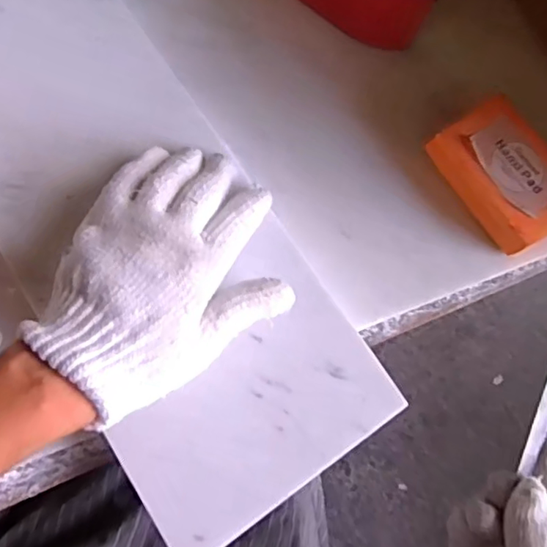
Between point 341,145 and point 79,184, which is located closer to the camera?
point 79,184

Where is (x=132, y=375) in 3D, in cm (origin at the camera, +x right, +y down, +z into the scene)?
(-6.8, 4.8, 26.7)

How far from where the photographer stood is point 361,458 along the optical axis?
1.108m

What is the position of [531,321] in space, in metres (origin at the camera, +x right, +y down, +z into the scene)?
(0.510, 0.089, 1.145)

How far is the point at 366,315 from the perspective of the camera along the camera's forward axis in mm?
369

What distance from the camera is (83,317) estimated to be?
0.266 meters

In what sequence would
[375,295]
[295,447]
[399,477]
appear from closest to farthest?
[295,447]
[375,295]
[399,477]

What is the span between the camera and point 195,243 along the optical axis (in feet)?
0.927

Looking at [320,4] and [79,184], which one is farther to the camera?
[320,4]

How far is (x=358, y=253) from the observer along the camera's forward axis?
37.5 centimetres

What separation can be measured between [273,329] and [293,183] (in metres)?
0.107

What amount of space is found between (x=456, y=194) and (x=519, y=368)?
0.887m

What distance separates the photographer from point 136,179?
30.1cm

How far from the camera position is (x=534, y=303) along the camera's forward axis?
45.12 inches

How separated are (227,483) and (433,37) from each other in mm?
343

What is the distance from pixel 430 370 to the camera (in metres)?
1.145

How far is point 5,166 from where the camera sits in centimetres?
33.2

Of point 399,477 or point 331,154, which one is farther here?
point 399,477

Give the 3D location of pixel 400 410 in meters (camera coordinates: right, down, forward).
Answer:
(0.072, 0.076, 0.333)

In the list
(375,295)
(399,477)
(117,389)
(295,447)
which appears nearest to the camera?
(117,389)

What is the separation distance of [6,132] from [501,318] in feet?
3.498

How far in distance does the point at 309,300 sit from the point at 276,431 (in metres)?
0.076

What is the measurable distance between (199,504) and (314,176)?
216mm
